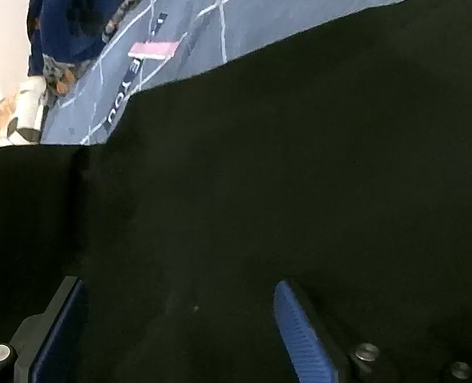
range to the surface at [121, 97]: 363 mm
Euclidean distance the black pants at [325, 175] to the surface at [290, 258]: 33 mm
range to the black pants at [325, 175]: 128 mm
